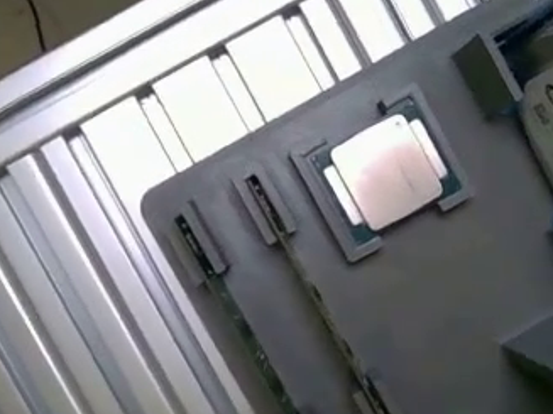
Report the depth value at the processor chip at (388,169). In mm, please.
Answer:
294 millimetres.
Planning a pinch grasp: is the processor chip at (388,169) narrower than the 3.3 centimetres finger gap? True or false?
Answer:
False.
